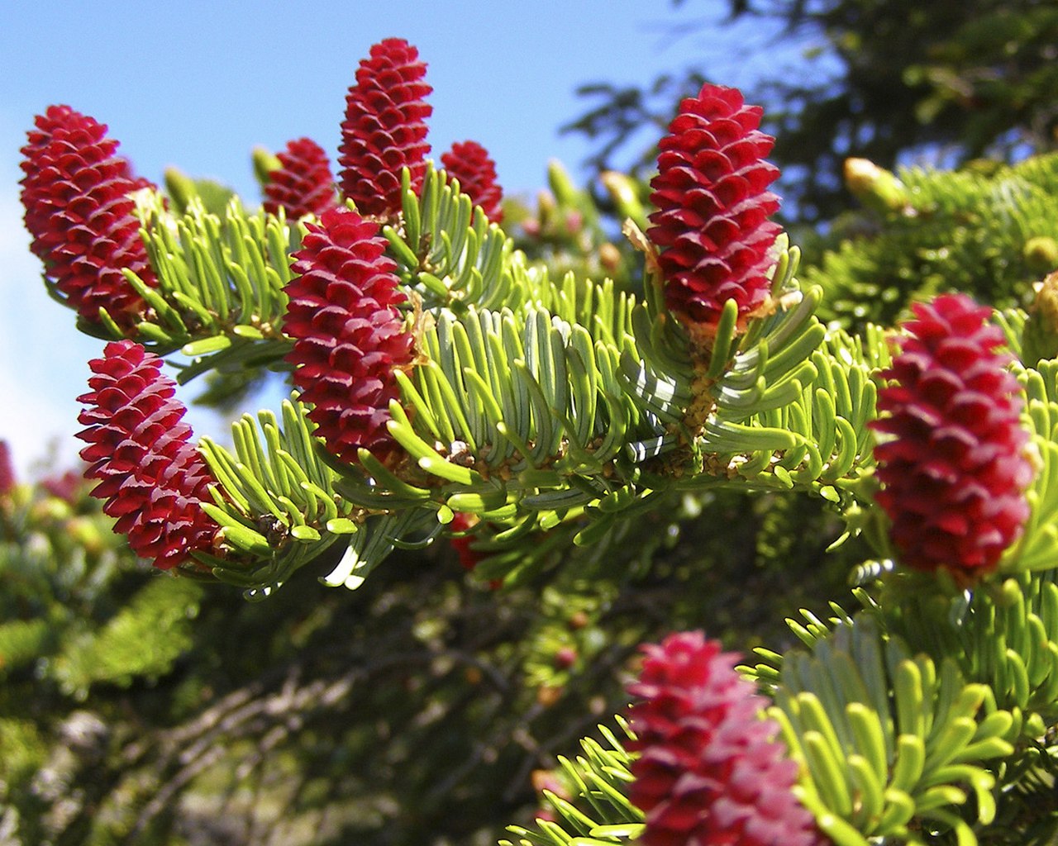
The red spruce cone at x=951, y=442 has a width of 0.024 m.
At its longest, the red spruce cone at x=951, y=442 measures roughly 0.044 m.
